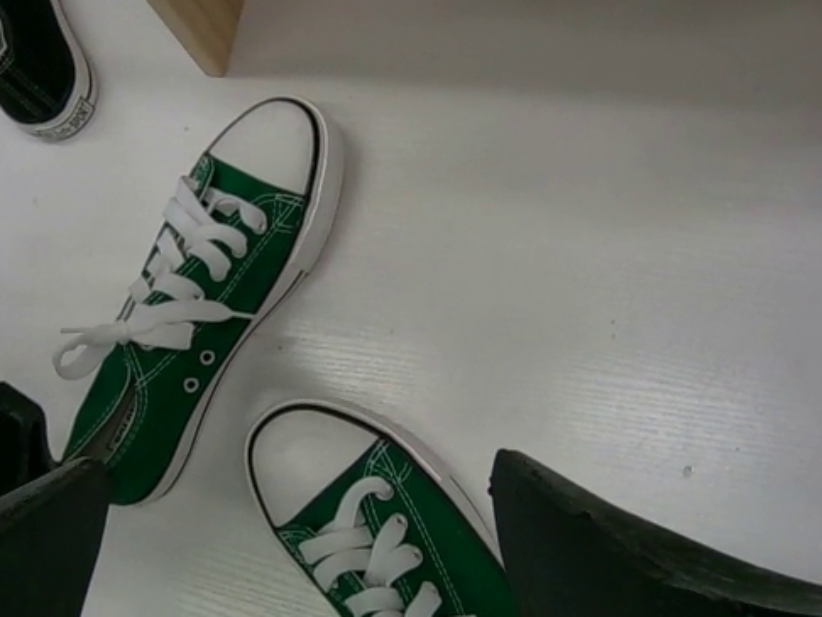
Query: If the aim is to nudge the black shoe located at (7, 19) so it ends up further from the green shoe located at (244, 234), should the gripper contact the black shoe located at (7, 19) on its right or left side from the camera's perspective?
Options: right | left
Result: right
Query: If a scanner bar swept this photo starting at its right side, which would it pass over later, the black shoe located at (7, 19) or the green shoe located at (244, 234)?
Options: the black shoe | the green shoe
Result: the black shoe
